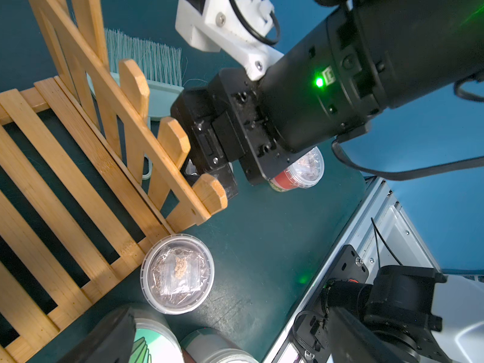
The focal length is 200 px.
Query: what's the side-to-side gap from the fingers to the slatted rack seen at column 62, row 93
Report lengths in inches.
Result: 7.2 inches left
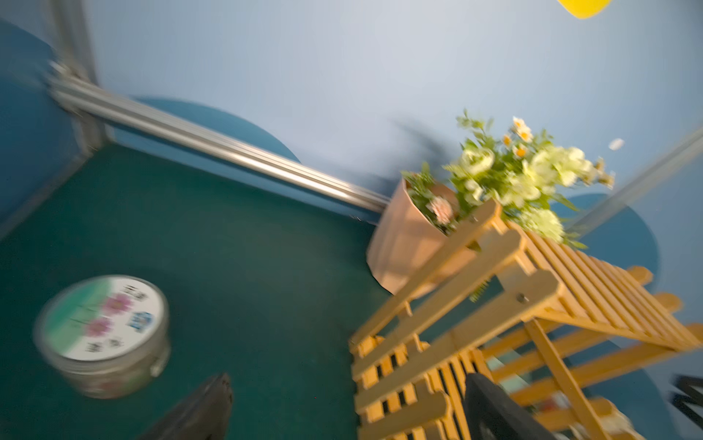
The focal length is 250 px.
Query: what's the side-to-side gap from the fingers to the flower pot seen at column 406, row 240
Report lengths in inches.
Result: 3.8 inches right
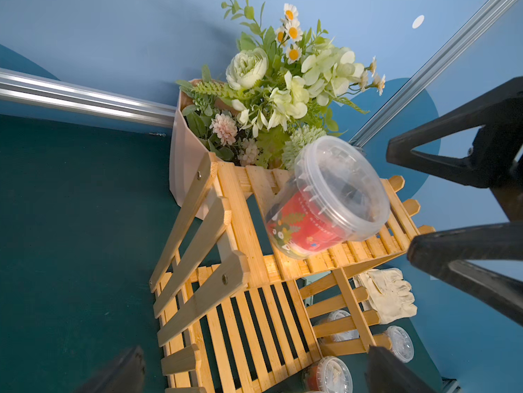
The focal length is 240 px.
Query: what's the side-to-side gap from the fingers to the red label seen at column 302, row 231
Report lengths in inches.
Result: 1.2 inches right
